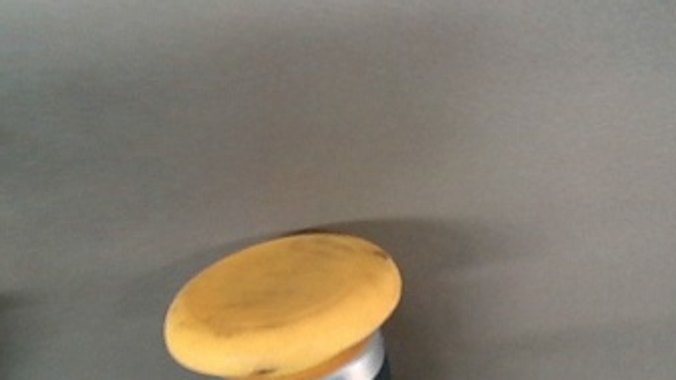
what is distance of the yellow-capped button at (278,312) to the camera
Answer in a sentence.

Relative to the camera, the yellow-capped button at (278,312) sits at a depth of 12.2 cm.

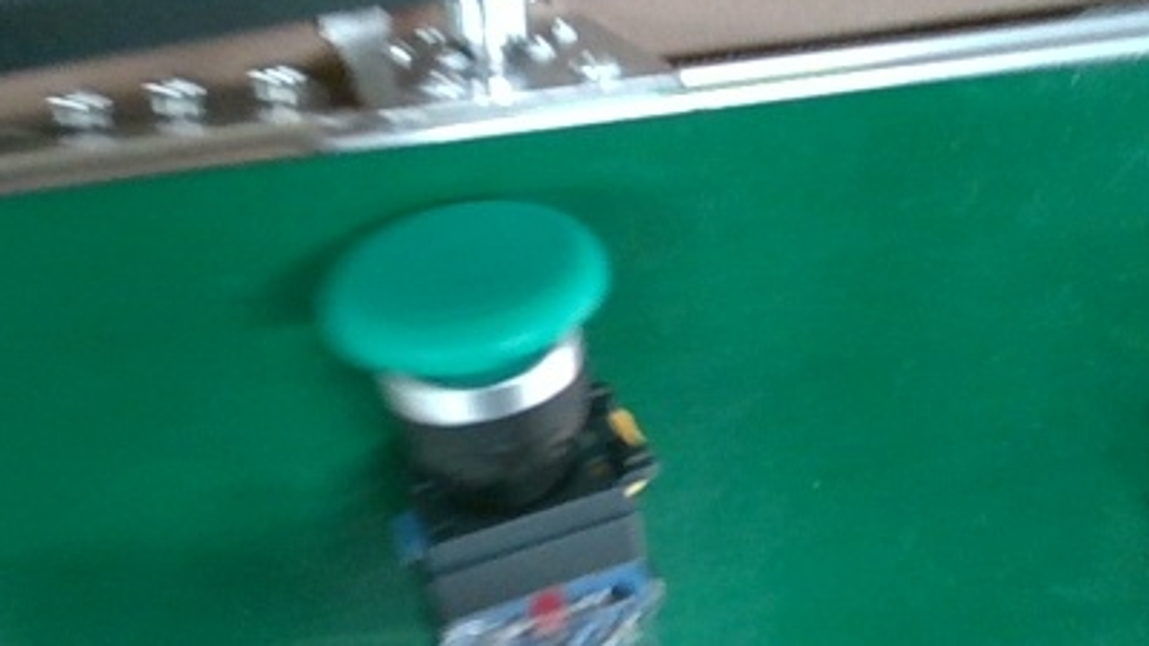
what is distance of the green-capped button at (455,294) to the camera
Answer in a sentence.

Relative to the camera, the green-capped button at (455,294) sits at a depth of 16.0 cm.

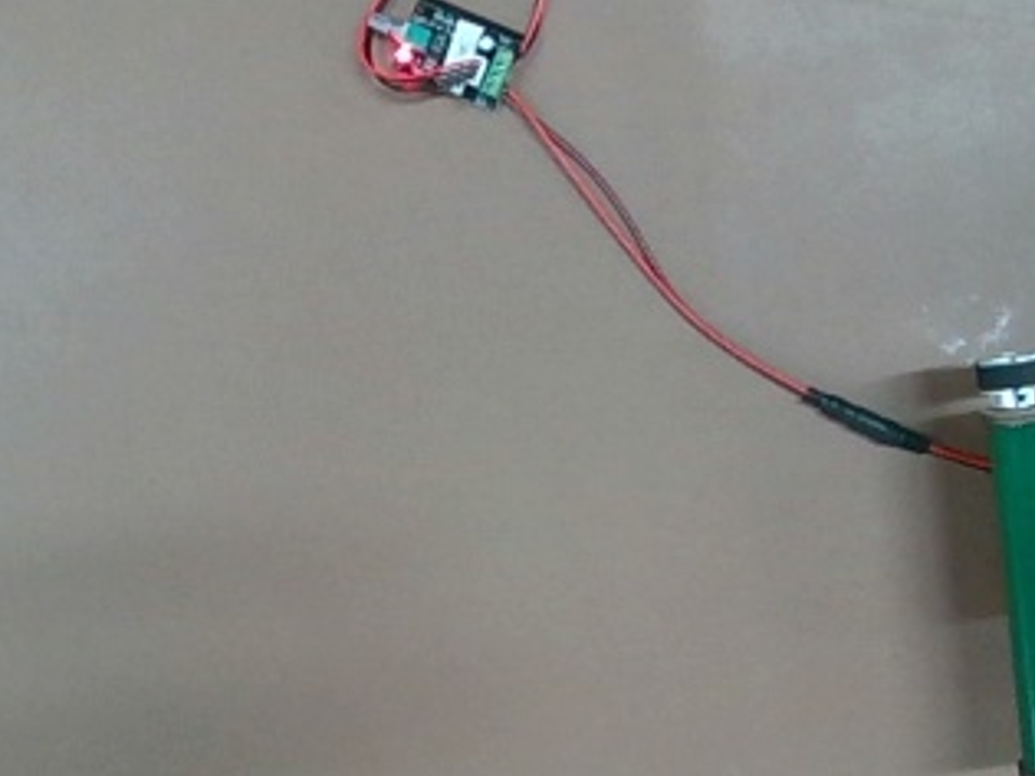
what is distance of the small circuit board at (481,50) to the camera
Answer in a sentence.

Relative to the camera, the small circuit board at (481,50) sits at a depth of 54.7 cm.

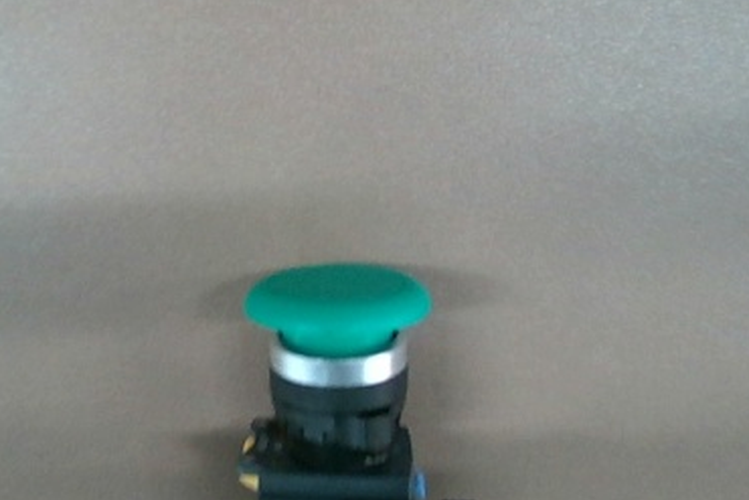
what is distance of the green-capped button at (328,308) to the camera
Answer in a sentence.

Relative to the camera, the green-capped button at (328,308) sits at a depth of 16.2 cm.

